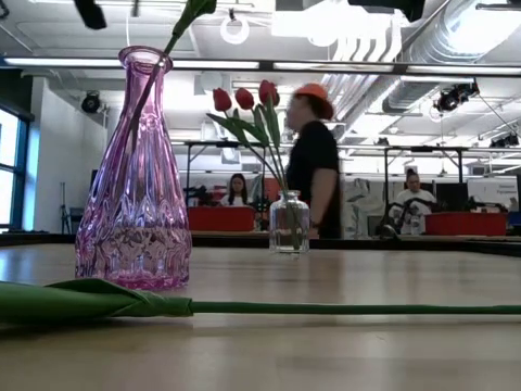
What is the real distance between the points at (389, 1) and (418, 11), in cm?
4.8
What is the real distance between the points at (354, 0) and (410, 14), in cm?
8.3
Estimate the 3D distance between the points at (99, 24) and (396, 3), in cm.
37.3
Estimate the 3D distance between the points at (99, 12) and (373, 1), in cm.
34.2
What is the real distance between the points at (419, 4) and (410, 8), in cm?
1.1
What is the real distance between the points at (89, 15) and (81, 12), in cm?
0.8
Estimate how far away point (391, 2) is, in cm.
46.7
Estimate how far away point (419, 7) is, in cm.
47.4
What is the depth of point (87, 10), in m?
0.37
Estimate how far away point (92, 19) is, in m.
0.38
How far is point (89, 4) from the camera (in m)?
0.36
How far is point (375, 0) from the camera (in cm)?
46.6
